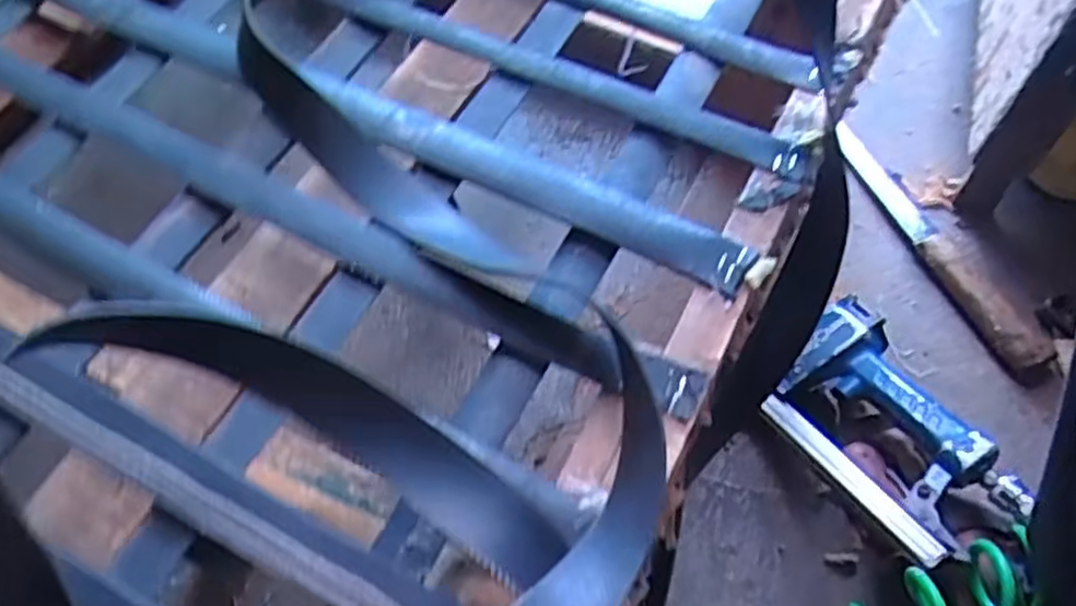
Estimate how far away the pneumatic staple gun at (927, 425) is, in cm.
60.7
